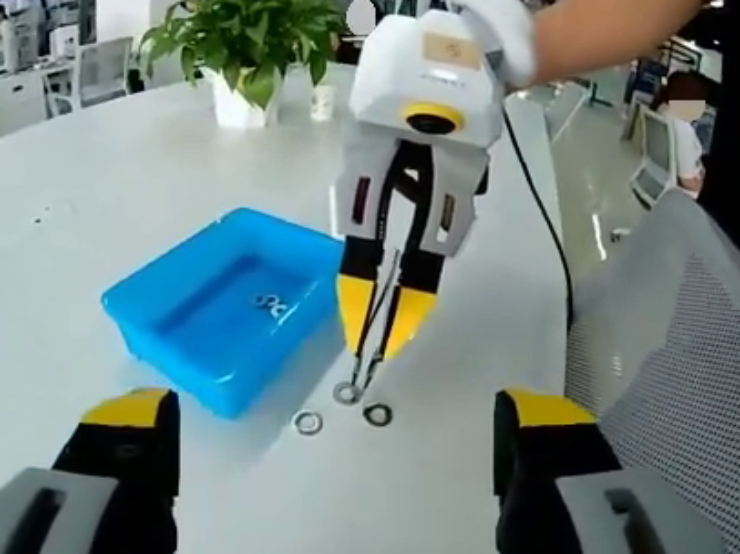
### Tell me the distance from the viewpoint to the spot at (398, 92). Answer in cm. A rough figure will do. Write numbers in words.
fifteen centimetres

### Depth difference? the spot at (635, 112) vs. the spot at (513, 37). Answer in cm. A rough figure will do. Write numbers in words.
three hundred eighty-two centimetres

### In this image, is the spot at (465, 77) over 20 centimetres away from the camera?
no

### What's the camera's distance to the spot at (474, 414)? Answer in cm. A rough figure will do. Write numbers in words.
twenty-six centimetres

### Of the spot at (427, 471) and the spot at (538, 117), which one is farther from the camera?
the spot at (538, 117)

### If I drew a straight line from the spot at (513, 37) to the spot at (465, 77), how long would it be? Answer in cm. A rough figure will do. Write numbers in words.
three centimetres

